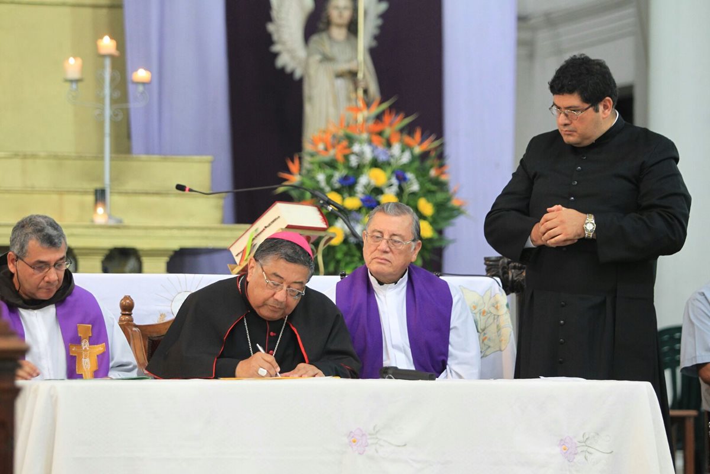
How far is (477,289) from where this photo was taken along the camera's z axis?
866 centimetres

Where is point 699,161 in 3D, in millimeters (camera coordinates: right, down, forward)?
(2226, -487, 13555)

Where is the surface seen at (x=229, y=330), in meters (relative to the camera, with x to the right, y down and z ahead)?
(-0.41, 0.31, 6.90)

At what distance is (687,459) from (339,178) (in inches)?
100

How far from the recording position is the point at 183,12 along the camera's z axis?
51.1 feet

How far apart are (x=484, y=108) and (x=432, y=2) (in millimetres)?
1004

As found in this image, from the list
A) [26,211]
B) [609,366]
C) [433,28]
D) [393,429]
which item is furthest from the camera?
[433,28]

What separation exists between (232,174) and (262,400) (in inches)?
423

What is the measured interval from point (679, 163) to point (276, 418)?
349 inches

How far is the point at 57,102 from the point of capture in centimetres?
1554

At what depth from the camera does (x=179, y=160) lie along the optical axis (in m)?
14.4

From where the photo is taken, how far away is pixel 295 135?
16.0 meters

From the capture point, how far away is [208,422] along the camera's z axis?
505 cm

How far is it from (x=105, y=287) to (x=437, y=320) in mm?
1408

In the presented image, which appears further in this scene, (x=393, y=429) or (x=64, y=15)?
(x=64, y=15)

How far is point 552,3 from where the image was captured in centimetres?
1745

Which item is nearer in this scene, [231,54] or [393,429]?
[393,429]

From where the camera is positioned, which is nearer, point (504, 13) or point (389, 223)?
point (389, 223)

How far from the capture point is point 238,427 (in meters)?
5.06

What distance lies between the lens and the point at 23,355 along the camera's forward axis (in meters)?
3.37

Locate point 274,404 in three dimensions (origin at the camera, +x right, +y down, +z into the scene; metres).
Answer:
(-0.20, 0.41, 5.09)

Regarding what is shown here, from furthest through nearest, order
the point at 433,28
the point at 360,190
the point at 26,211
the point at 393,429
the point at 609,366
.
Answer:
the point at 433,28, the point at 26,211, the point at 360,190, the point at 609,366, the point at 393,429

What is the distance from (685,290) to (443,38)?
11.5 ft
